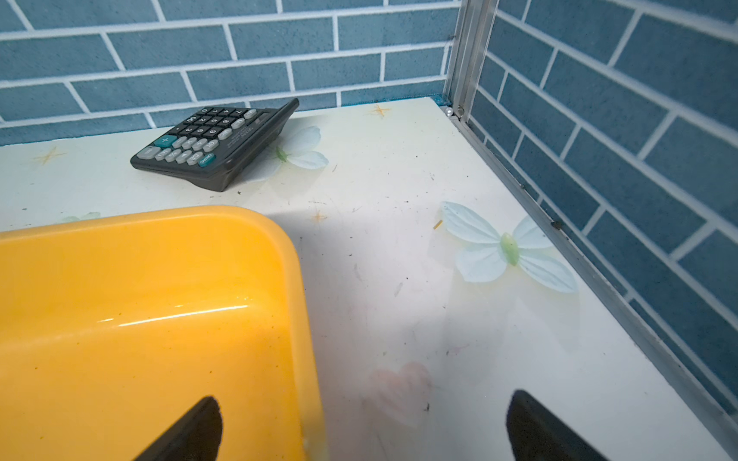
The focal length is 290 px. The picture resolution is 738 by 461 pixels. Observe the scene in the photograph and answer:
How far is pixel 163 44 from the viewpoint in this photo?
0.312 meters

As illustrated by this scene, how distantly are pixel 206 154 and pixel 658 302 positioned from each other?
0.392 metres

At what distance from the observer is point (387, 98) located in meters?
0.402

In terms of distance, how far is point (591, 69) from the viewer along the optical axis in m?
0.255

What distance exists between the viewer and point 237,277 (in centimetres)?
17.3

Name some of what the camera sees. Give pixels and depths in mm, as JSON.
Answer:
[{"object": "orange-yellow tray", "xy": [118, 284], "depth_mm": 166}]

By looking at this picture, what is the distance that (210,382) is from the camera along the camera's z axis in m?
0.159

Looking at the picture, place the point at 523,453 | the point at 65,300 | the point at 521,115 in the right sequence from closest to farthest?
the point at 523,453
the point at 65,300
the point at 521,115

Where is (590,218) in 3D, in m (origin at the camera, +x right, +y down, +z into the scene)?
(0.199, -0.010, 0.272)

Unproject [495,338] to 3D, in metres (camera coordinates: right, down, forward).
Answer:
(0.081, 0.065, 0.189)

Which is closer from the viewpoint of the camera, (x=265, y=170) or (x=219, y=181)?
(x=219, y=181)

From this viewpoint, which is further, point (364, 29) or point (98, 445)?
point (364, 29)

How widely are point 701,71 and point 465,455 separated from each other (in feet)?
0.821

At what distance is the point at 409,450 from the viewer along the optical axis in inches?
5.70

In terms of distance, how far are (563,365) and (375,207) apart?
0.558 feet

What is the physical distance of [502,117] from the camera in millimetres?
362

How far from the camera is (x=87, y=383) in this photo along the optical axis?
155mm

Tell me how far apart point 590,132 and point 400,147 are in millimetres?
174
